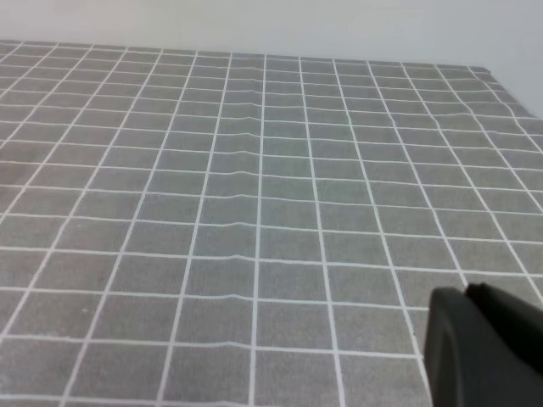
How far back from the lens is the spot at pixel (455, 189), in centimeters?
The spot at pixel (455, 189) sits about 46.3 centimeters away.
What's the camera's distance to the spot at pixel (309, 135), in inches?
It's 21.3 inches away.
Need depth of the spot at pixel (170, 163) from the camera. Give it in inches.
Roughly 18.7 inches.
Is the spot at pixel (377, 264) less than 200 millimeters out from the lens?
No
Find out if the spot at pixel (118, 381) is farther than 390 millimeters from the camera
No
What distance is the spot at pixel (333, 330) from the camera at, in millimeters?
Approximately 316 millimeters.
